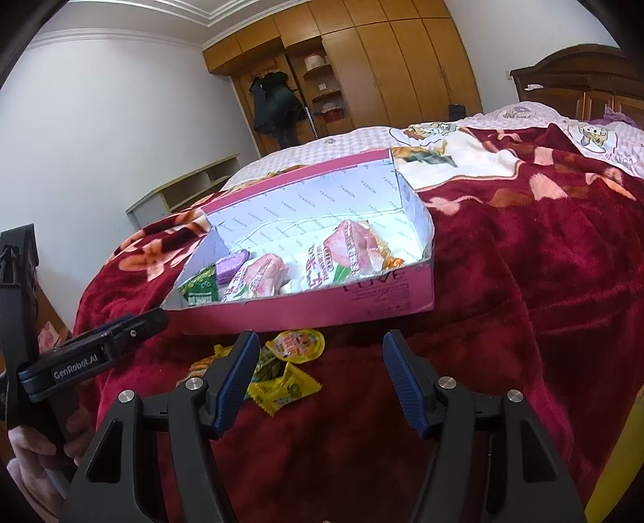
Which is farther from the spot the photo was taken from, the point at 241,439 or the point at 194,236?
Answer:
The point at 194,236 lies farther out.
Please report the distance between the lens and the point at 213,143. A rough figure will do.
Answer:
Its depth is about 2.34 meters.
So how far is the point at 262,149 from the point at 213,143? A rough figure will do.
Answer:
Around 1.08 meters.
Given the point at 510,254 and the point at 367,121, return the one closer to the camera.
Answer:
The point at 510,254, I think.
